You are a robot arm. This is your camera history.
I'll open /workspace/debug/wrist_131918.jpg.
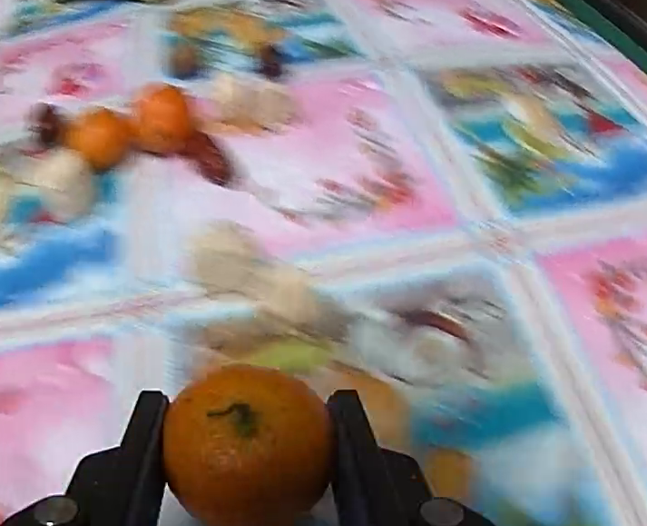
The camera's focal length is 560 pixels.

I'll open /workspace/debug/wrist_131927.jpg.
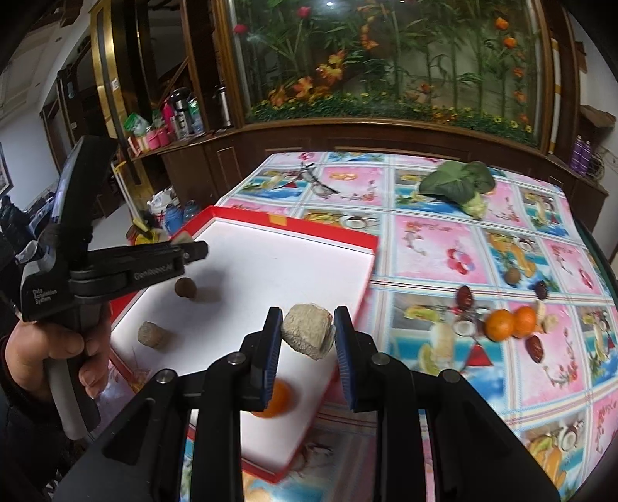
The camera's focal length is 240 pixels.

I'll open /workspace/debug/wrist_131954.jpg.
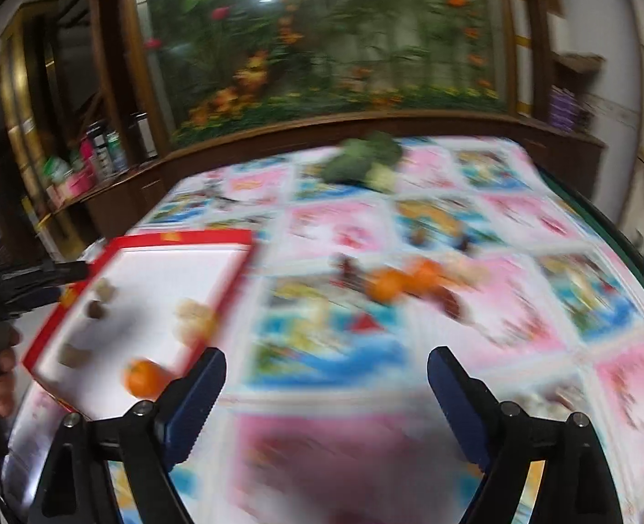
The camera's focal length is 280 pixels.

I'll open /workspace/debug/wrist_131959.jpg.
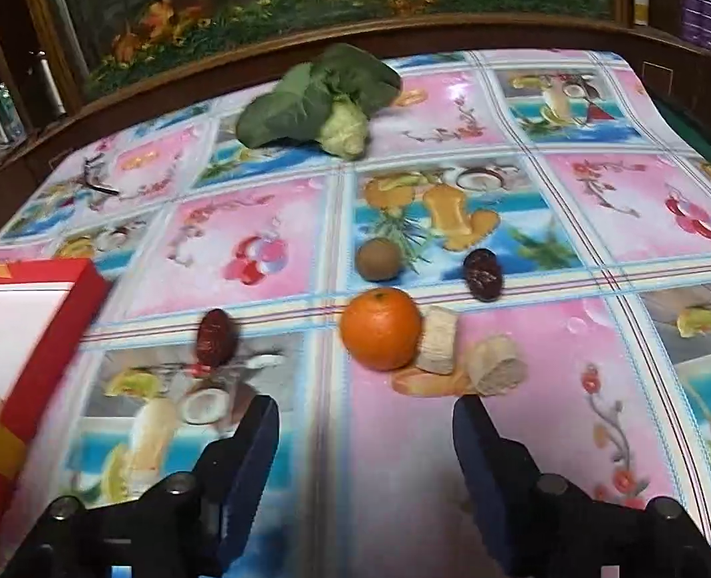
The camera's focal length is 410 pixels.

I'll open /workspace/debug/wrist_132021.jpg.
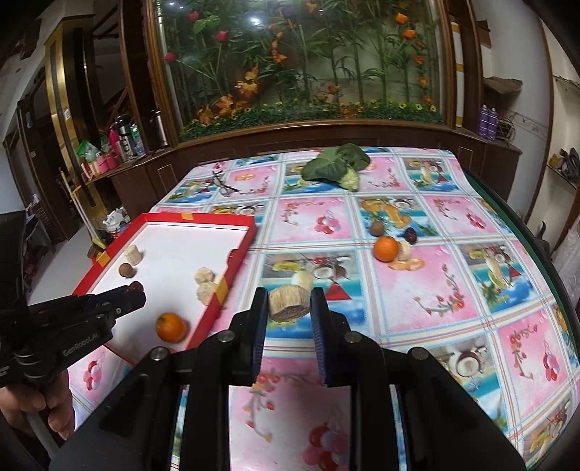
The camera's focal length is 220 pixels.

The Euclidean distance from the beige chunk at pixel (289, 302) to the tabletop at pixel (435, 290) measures 19.3 cm.
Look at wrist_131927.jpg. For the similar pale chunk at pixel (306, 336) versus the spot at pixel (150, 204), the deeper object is the spot at pixel (150, 204).
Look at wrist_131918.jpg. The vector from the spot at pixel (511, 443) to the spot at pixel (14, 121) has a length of 29.6 cm.
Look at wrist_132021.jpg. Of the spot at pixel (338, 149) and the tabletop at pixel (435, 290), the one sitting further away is the spot at pixel (338, 149).
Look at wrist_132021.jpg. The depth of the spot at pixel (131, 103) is 98.0 cm.
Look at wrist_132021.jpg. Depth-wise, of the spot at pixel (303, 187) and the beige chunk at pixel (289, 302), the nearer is the beige chunk at pixel (289, 302).
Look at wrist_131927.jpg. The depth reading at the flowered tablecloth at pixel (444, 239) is 27.3 cm.
